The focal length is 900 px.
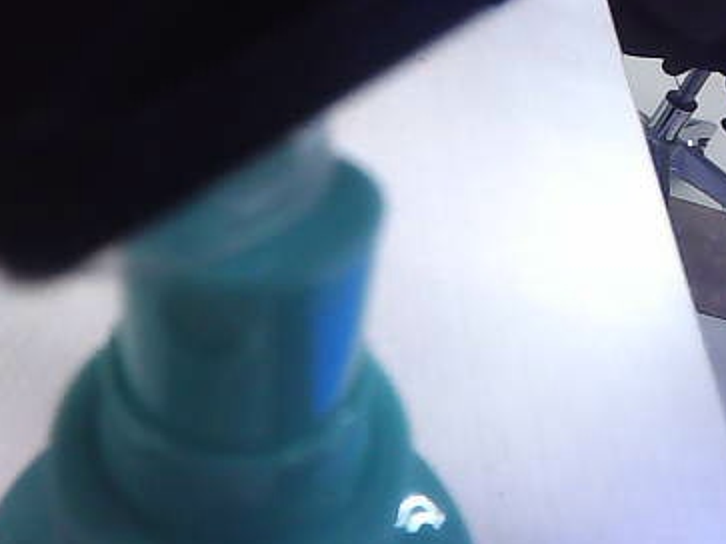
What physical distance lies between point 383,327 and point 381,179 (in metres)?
0.052

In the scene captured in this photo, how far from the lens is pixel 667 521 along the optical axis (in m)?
0.193

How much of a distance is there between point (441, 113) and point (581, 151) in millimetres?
46

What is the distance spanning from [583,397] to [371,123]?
0.321 feet

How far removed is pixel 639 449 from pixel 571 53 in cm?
16.8

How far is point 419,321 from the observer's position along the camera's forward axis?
0.210 metres

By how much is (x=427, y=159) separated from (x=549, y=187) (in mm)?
37

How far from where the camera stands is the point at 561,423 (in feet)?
0.665

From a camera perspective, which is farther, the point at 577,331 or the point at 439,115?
the point at 439,115

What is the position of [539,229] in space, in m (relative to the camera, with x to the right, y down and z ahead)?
(0.048, -0.012, 0.248)

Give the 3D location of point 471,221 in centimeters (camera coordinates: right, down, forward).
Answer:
(2.9, -1.4, 24.1)

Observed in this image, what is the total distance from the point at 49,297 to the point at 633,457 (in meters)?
0.128

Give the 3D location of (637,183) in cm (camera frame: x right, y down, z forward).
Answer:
(8.3, -2.7, 27.9)

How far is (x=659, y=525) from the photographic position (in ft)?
0.630

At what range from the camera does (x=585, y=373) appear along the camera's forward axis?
0.215 meters

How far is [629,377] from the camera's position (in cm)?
21.9

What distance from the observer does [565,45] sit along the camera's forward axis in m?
0.329

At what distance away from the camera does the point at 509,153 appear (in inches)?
10.59

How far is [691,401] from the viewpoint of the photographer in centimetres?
22.0
